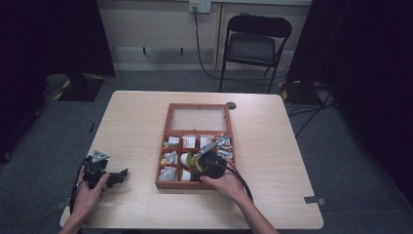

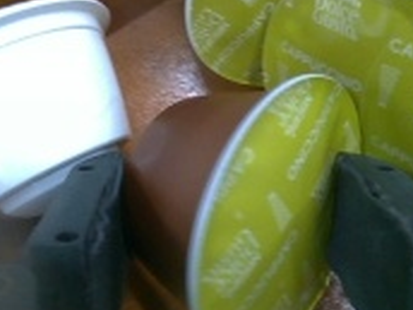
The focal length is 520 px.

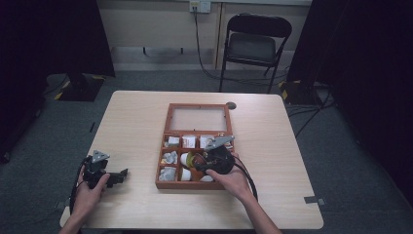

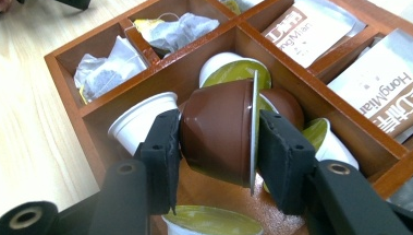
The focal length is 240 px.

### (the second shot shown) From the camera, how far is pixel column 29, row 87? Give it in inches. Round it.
Around 4 inches

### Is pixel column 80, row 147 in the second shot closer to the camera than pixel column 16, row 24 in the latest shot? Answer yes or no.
Yes

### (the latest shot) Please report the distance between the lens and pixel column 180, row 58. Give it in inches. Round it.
Around 6 inches

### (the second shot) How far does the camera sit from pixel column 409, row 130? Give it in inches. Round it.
Around 4 inches

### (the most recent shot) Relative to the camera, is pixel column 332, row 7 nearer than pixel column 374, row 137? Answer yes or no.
No

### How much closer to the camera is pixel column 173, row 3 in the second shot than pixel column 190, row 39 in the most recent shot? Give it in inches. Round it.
1 inch

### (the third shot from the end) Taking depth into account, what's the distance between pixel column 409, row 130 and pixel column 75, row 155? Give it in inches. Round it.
Around 2 inches

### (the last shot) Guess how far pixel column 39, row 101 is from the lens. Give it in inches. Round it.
Around 9 inches

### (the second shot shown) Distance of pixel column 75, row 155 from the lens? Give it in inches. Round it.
Around 4 inches

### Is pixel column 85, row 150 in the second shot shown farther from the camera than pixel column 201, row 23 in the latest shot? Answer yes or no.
No

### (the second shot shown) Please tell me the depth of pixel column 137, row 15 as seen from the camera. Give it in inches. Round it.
Around 6 inches

